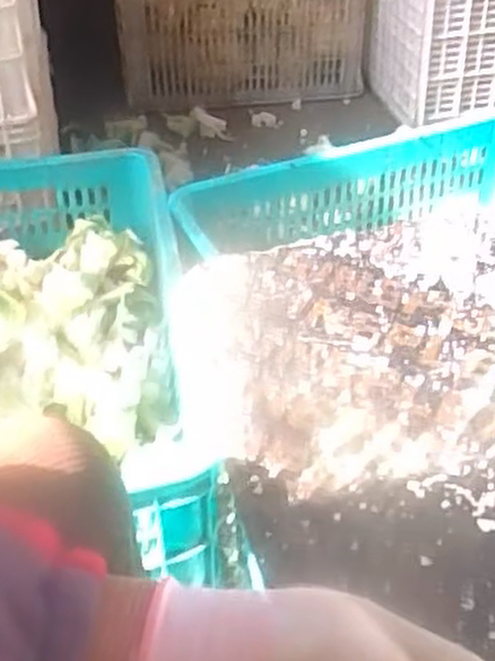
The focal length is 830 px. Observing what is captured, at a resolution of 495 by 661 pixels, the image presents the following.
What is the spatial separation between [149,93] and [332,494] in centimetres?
138.3

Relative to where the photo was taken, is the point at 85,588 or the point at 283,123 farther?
the point at 283,123

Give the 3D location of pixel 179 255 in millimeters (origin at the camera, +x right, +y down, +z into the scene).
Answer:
(-76, -84, 921)

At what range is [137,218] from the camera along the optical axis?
1.05 m

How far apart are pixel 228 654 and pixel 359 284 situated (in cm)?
39.2

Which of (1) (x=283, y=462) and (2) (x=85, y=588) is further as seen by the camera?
(1) (x=283, y=462)

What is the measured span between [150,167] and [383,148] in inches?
12.12

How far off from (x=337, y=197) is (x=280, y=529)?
660 millimetres

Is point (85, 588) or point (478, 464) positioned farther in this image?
point (478, 464)

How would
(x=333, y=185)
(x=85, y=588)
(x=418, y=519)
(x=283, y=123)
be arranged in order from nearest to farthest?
(x=85, y=588), (x=418, y=519), (x=333, y=185), (x=283, y=123)

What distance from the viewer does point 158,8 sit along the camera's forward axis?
1.55m

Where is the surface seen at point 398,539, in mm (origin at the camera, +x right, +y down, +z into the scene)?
(88, 119, 508)

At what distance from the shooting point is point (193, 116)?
5.384 ft

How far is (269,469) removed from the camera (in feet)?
1.81

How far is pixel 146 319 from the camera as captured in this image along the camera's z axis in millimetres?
1081

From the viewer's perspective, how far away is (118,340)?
1028 mm

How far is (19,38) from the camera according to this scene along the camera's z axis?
103.8 cm

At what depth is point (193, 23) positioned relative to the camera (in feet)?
5.24

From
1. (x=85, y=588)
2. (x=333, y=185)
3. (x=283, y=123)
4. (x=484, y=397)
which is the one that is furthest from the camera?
(x=283, y=123)

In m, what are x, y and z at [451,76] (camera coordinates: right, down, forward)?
(0.394, -0.488, 1.543)

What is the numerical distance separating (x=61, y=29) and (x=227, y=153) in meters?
0.70

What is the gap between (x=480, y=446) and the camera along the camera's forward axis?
55.8 centimetres

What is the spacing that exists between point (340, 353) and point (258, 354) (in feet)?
0.20
